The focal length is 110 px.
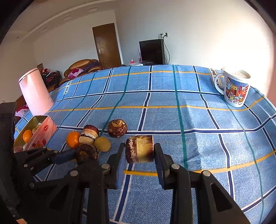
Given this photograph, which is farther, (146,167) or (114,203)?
(146,167)

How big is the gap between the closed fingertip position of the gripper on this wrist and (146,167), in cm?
3.5

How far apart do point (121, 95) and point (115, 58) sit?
4363 mm

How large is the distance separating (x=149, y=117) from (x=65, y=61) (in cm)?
446.6

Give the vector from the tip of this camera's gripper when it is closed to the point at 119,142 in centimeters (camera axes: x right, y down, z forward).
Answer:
(-3.5, 0.6, 5.2)

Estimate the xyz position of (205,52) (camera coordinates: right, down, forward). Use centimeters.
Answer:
(72.5, -72.6, 81.2)

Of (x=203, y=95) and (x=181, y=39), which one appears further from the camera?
(x=181, y=39)

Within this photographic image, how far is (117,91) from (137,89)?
0.068m

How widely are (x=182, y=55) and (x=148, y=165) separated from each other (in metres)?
1.476

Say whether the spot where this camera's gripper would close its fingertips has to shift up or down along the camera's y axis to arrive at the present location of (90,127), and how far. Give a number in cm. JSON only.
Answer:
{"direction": "up", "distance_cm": 2.0}

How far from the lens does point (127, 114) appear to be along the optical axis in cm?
24.2

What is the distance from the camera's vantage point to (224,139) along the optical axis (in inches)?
5.79

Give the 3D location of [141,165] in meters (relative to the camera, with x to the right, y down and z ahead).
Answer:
(0.003, 0.067, 0.143)

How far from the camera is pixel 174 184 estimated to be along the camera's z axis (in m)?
0.062

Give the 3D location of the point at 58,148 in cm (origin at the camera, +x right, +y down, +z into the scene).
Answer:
(-18.5, 6.7, 18.1)

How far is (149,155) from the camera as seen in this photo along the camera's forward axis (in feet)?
0.353

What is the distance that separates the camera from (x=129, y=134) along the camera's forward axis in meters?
0.196

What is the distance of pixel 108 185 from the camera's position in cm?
6.3

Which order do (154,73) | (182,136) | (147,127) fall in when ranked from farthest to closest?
(154,73) → (147,127) → (182,136)

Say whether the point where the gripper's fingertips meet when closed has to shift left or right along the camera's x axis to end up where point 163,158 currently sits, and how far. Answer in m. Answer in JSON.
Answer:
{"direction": "right", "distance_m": 0.021}

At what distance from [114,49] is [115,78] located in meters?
4.287

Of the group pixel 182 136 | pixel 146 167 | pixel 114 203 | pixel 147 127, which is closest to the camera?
pixel 114 203

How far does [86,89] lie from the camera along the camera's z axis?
0.369m

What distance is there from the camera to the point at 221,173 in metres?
0.104

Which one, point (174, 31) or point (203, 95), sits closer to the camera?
point (203, 95)

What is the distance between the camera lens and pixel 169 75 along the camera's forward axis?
0.315m

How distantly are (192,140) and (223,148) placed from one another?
0.064 meters
